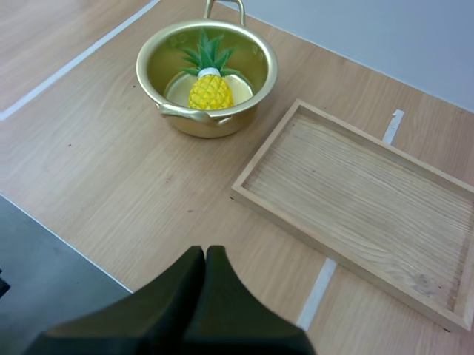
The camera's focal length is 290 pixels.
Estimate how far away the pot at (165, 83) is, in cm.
37.0
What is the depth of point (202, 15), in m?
0.489
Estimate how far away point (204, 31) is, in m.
0.375
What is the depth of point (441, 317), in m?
0.267
